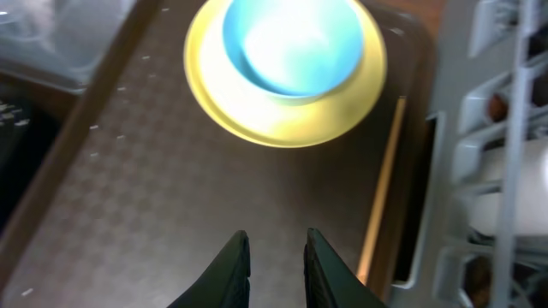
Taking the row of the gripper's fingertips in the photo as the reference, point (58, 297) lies below it.
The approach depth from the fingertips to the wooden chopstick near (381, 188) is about 14 centimetres.
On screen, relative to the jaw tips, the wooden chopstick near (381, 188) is higher.
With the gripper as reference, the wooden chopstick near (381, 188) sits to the right.
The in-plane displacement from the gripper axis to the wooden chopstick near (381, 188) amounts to 10 centimetres right and 6 centimetres down.
